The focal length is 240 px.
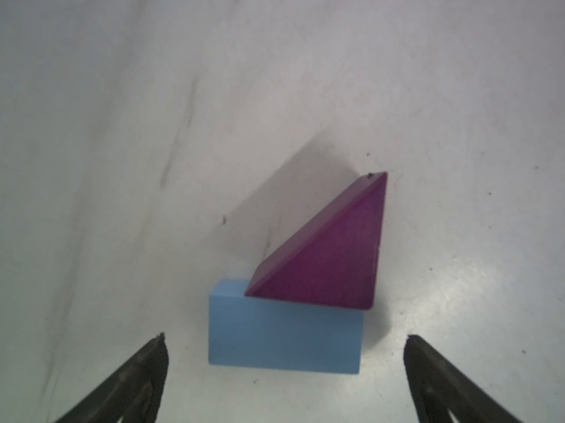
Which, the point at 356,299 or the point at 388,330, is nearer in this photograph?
the point at 356,299

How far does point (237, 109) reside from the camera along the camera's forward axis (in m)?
0.093

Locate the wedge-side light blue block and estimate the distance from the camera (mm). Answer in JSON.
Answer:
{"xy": [259, 344], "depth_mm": 88}

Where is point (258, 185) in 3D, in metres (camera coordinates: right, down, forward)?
(-0.010, -0.010, 0.096)

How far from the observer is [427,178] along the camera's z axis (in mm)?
95

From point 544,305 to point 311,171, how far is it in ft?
0.357

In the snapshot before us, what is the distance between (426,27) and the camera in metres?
0.089

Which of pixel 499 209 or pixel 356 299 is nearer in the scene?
pixel 356 299

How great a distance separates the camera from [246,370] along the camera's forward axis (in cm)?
10.6

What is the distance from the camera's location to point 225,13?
89mm

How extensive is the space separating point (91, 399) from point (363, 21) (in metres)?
0.143

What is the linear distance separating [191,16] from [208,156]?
4.9cm

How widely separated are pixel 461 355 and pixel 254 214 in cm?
10.4

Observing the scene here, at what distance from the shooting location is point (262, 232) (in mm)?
98

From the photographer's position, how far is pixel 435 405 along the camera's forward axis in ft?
0.260

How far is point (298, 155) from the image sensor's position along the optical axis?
3.71 inches

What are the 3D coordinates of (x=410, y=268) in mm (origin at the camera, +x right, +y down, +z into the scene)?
(52, 22, 99)
